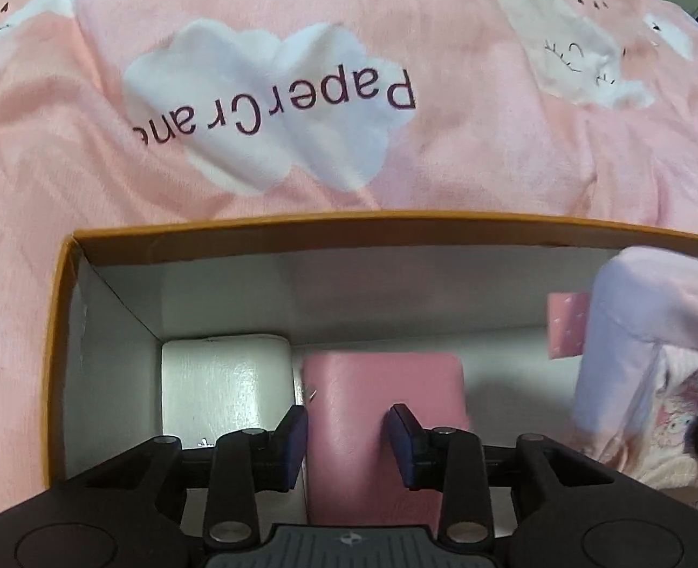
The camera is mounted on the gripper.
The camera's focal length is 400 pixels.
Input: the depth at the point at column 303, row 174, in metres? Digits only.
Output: 0.22
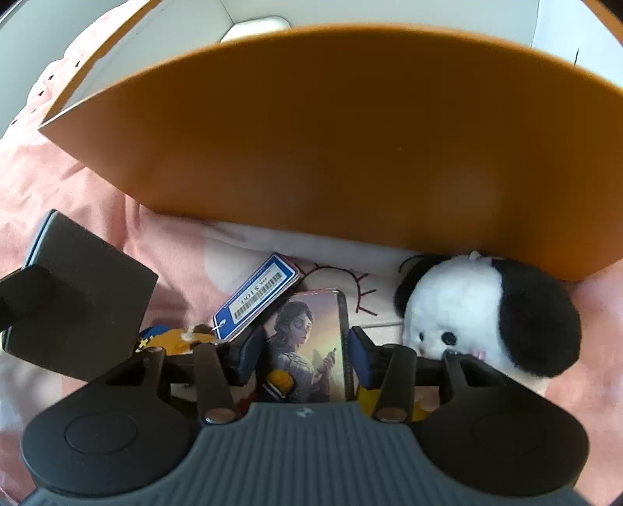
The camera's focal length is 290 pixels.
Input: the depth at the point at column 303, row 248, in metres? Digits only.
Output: 0.17
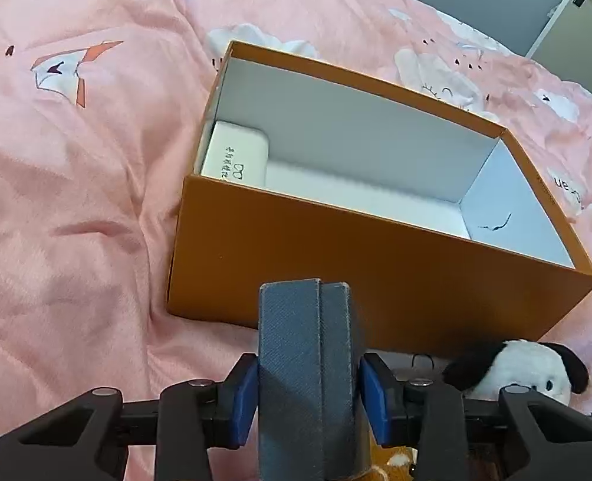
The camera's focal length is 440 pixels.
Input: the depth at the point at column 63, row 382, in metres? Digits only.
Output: 0.19
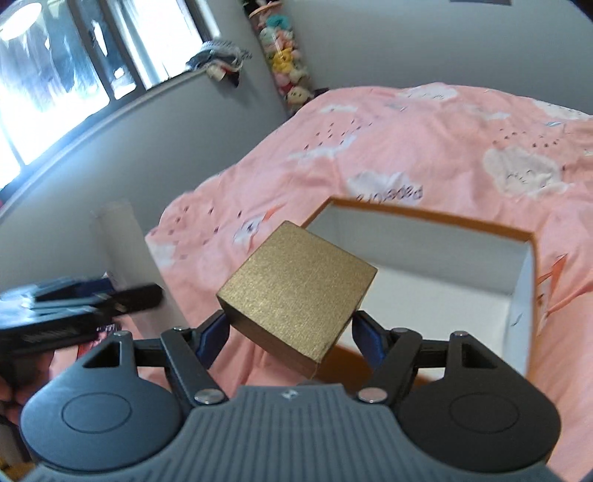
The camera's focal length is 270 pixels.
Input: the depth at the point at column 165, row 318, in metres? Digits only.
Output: 0.18
